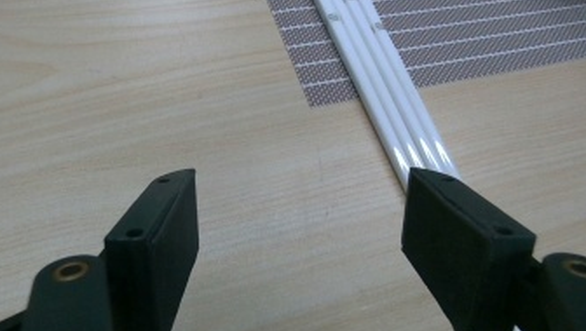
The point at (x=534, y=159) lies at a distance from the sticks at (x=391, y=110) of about 7.3 centimetres.
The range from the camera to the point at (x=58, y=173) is 14.5 centimetres.
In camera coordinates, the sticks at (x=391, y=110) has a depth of 17.8 centimetres.
